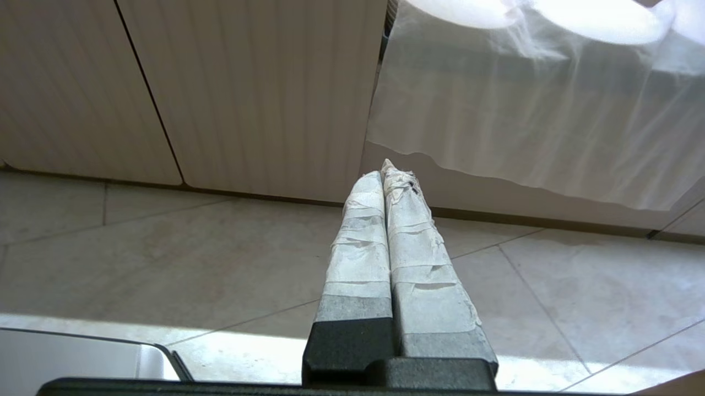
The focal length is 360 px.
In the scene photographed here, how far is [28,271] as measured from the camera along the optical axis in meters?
0.750

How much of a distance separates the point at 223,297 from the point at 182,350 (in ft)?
0.408

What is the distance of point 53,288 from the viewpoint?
733 millimetres

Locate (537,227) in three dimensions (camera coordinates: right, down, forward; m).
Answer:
(0.509, 0.080, 0.983)

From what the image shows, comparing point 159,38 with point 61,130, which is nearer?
point 159,38

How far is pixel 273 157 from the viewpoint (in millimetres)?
795

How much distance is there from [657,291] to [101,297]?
130.3cm

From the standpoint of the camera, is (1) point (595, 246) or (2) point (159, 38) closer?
(2) point (159, 38)

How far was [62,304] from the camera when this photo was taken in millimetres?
714

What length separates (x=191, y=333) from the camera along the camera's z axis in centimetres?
70.4

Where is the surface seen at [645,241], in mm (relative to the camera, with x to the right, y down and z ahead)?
(821, 120, 989)

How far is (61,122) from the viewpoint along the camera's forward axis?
2.438 feet

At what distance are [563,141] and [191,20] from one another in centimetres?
73.0

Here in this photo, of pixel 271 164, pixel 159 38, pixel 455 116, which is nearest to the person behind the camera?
pixel 159 38

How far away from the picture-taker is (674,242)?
3.254 feet

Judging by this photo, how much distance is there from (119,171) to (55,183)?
0.701ft

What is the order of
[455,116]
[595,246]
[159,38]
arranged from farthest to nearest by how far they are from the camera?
[595,246]
[455,116]
[159,38]

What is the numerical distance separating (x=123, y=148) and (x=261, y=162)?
1.016 feet

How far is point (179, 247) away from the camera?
0.826 meters

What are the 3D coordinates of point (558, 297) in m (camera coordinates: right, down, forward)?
(0.496, 0.239, 0.855)

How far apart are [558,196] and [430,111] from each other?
1.418 feet

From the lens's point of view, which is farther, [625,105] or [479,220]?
[479,220]

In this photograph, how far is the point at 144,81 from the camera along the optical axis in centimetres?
65.8
